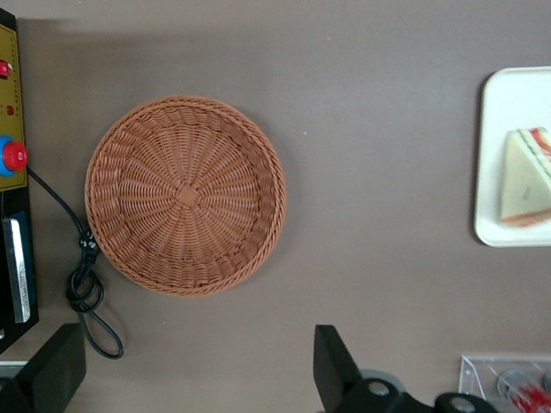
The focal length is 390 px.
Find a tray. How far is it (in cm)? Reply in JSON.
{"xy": [503, 110], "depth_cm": 57.8}
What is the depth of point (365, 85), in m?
0.582
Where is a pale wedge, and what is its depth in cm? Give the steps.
Position in the image: (523, 190)
Opposite edges: (524, 129), (524, 227)
Size in pixels = 227 - 129 = 98 px
True size ~ 14.7 cm
Distance from the camera = focal length * true size / size in pixels = 390 * 14.7 / 98 = 58.5 cm
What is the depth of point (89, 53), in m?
0.591
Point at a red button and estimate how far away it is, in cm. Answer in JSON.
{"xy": [8, 155], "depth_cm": 53.2}
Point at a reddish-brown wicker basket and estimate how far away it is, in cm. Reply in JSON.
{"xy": [185, 195], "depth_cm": 60.2}
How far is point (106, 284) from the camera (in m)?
0.647
